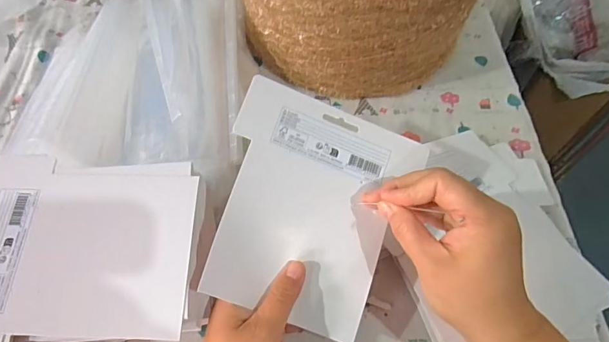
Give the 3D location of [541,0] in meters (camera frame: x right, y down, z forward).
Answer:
(0.682, -0.492, 1.303)

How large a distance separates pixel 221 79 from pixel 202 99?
0.100 ft

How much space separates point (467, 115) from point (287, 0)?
0.245 metres

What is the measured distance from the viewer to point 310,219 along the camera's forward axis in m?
0.337

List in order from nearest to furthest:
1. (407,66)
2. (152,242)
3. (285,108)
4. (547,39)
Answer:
1. (152,242)
2. (285,108)
3. (407,66)
4. (547,39)

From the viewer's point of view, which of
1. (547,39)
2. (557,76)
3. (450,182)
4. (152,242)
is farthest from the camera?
(547,39)

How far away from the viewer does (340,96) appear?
19.64 inches

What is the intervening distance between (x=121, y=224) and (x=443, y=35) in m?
0.374

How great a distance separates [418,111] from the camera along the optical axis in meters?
0.498

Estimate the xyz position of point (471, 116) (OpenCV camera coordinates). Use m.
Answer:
(0.190, -0.062, 0.503)

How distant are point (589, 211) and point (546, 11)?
2.152 ft

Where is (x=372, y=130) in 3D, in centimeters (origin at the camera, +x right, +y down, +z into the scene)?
(5.7, -3.4, 36.5)

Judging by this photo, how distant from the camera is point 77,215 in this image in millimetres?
316

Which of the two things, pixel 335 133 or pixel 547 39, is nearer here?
pixel 335 133

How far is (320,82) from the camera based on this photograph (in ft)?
1.612

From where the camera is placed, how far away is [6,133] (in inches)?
17.38

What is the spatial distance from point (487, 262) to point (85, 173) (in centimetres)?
31.4

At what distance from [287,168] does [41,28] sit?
432 millimetres

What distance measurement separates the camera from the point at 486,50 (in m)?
0.566

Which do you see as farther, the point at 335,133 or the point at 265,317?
the point at 335,133

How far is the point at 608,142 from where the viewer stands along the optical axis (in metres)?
1.406

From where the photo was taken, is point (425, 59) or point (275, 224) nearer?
point (275, 224)

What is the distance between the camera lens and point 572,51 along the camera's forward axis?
1.244 meters
